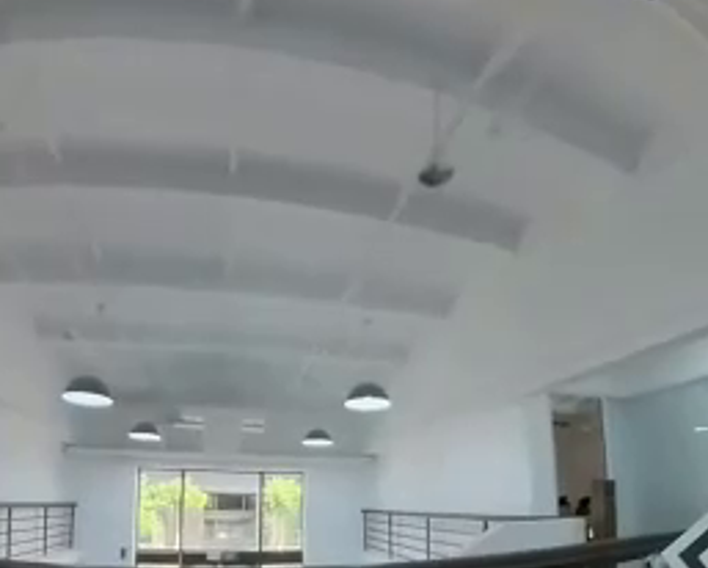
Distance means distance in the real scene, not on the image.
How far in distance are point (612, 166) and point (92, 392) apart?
529.5cm

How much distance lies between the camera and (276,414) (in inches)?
300.49

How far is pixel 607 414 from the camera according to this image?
4845mm

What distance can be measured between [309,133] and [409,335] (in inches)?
152.45

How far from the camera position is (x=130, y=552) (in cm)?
617.7

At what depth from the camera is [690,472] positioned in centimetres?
376.4

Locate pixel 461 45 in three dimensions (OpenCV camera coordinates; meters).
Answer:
(0.671, -1.588, 2.720)

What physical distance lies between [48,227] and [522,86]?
464.7cm

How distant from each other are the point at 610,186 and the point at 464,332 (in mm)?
2558

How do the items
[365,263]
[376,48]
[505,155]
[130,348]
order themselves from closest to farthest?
1. [376,48]
2. [505,155]
3. [365,263]
4. [130,348]

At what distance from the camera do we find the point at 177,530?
21.453ft

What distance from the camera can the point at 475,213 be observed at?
4.318 meters

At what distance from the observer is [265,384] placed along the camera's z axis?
7.455 metres

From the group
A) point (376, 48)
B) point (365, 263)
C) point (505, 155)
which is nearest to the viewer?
point (376, 48)

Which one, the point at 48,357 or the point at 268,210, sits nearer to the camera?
the point at 268,210

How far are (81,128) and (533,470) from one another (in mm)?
5453

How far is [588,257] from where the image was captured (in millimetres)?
3690

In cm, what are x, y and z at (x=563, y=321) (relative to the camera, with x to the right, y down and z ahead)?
(203.4, 27.6, 386.3)

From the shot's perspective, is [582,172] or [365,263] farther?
[365,263]

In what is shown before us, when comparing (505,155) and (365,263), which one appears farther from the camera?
(365,263)

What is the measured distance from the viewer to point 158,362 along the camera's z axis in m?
6.860

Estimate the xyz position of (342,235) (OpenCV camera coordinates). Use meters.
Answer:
(-0.118, -0.523, 4.654)

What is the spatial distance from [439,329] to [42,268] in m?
5.251
